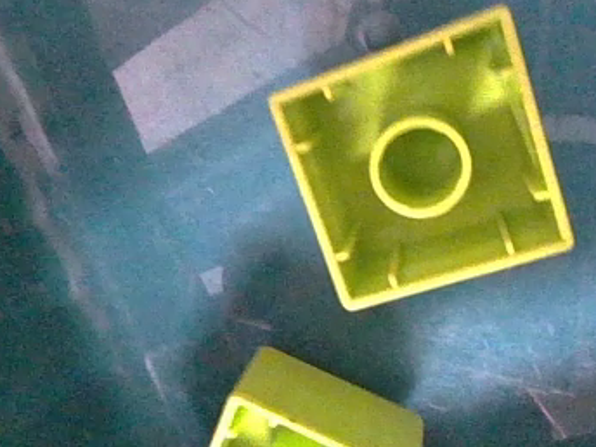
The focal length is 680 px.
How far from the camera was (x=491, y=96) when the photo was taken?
0.10 m

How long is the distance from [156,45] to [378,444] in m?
0.07

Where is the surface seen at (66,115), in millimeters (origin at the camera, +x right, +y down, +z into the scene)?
(-41, -19, 120)

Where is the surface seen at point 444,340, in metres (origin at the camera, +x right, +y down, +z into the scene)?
(0.025, 0.020, 0.118)

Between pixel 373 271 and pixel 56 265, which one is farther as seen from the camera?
pixel 56 265

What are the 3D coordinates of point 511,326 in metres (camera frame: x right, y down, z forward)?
(0.036, 0.018, 0.115)

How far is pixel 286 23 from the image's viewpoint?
0.11 m

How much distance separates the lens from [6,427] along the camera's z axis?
0.11 metres

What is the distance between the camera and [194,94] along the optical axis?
0.379 feet

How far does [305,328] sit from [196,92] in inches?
1.79

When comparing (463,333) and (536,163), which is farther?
(463,333)

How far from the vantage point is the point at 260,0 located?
11.0 centimetres

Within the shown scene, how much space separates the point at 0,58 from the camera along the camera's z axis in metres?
0.12

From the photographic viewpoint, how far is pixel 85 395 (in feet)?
0.41

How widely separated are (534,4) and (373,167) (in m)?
0.04

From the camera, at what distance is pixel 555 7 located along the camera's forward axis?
0.10 meters

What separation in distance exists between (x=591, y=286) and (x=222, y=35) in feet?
0.24

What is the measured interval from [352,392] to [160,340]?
0.04 metres

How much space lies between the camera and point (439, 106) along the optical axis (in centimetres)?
10.0

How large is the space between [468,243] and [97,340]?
7.2cm
